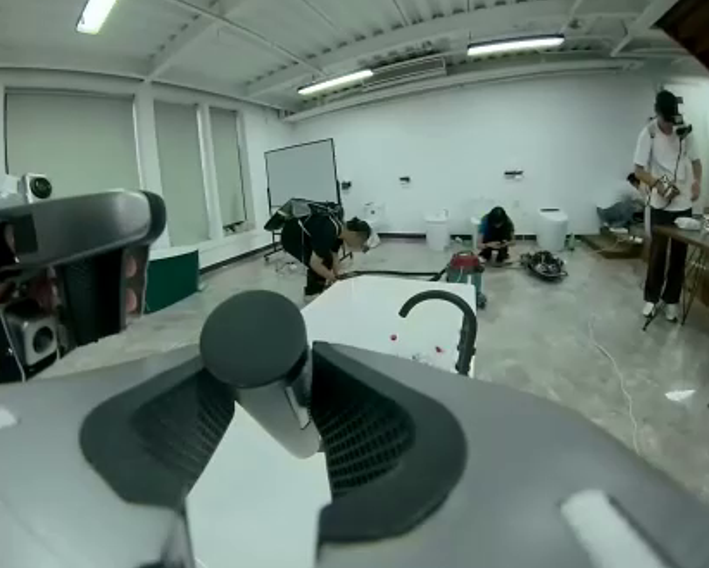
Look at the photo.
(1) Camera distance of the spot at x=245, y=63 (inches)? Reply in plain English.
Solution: The range from the camera to the spot at x=245, y=63 is 98.2 in.
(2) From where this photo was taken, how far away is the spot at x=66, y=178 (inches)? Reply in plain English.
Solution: In camera coordinates, the spot at x=66, y=178 has a depth of 62.2 in.
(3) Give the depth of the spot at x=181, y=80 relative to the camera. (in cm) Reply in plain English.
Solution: The spot at x=181, y=80 lies at roughly 222.6 cm from the camera.
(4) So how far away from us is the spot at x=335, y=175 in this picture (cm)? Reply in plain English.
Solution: The camera sees the spot at x=335, y=175 at a depth of 341.4 cm.
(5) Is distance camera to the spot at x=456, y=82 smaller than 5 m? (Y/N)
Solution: Y
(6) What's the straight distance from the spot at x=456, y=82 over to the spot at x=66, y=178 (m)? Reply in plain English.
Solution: The distance from the spot at x=456, y=82 to the spot at x=66, y=178 is 5.583 m.
